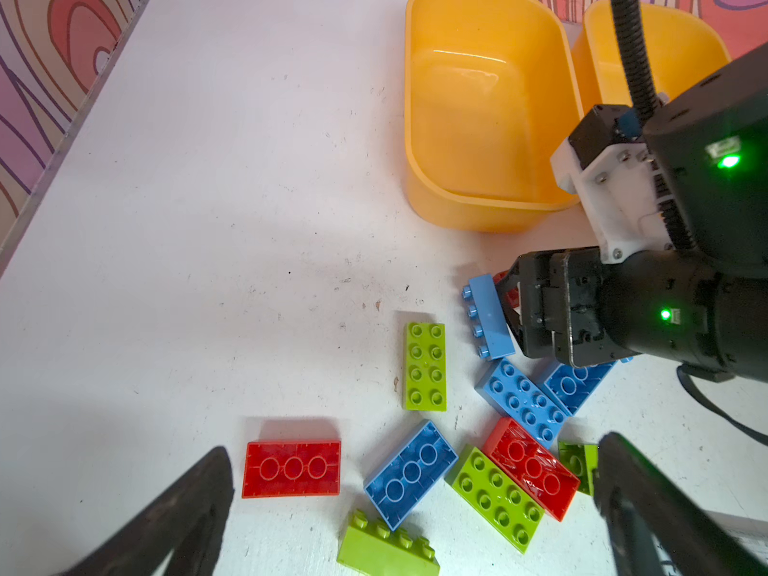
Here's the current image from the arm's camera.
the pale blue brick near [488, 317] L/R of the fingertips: Right.
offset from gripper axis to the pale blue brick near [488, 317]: 85 millimeters right and 55 millimeters down.
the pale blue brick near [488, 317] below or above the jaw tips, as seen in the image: Above.
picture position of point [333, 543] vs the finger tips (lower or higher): Lower.
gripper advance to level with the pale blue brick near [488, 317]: 162 millimeters.
